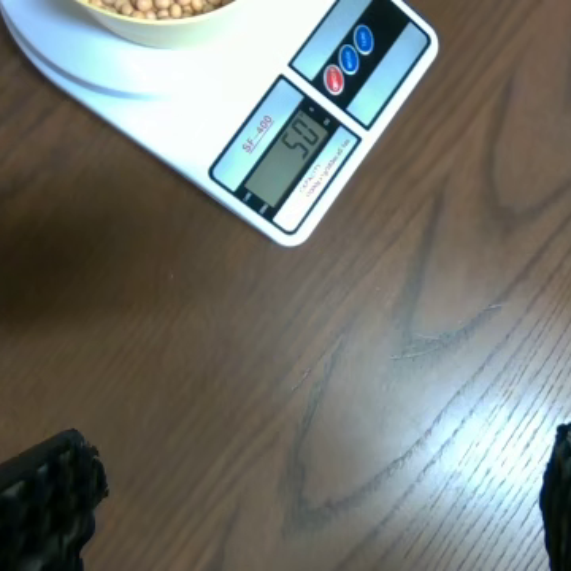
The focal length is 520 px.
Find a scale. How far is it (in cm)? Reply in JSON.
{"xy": [262, 108], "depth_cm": 27.2}
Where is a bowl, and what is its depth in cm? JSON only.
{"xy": [184, 32], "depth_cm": 22.3}
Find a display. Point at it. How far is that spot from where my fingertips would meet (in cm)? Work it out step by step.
Where the fingertips would meet: at (322, 468), depth ≈ 9.5 cm
Display: at (297, 145), depth ≈ 27.6 cm
Forward = object depth − fingertip depth = 27.6 − 9.5 = 18.1 cm
Right of the fingertips ≈ -1.5 cm
Down from the fingertips ≈ -10.9 cm
Straight-line distance = √(forward² + right² + down²) = √(18.1² + (-1.5)² + (-10.9)²) = 21.2 cm
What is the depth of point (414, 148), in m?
0.304
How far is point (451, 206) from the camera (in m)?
0.306
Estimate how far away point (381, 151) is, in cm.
30.1
